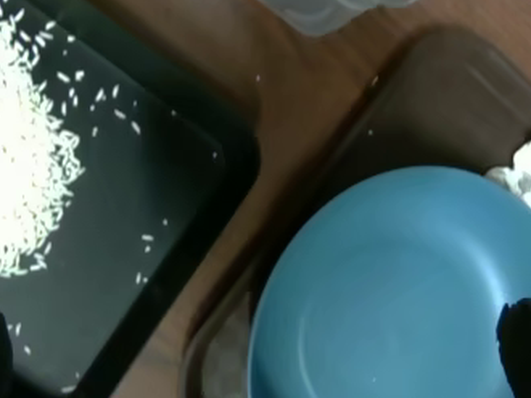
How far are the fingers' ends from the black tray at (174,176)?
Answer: 20.1 cm.
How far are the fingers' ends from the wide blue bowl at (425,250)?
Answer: 25.4 cm.
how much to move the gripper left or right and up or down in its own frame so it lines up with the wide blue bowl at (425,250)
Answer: Right 10.8 cm and down 12.9 cm.
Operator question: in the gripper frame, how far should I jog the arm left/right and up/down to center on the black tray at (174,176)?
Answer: Left 4.3 cm and down 7.2 cm.
